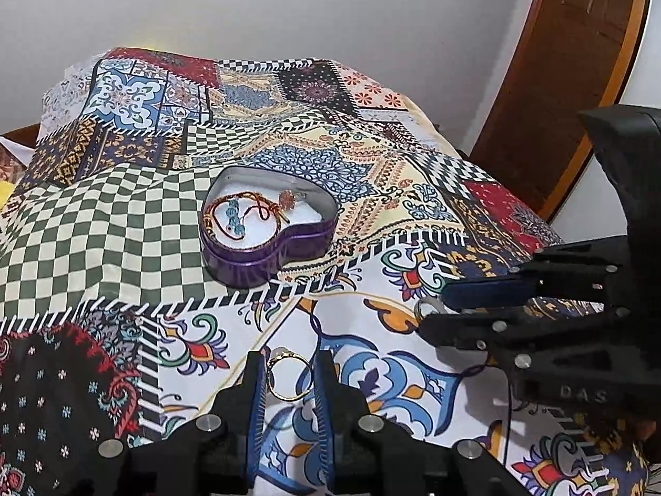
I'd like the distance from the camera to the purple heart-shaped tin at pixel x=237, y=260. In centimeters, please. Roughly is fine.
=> 20 centimeters.
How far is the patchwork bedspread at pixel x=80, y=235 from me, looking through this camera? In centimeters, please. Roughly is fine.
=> Around 20 centimeters.
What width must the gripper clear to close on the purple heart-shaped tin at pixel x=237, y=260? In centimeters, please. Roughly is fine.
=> About 9 centimeters.
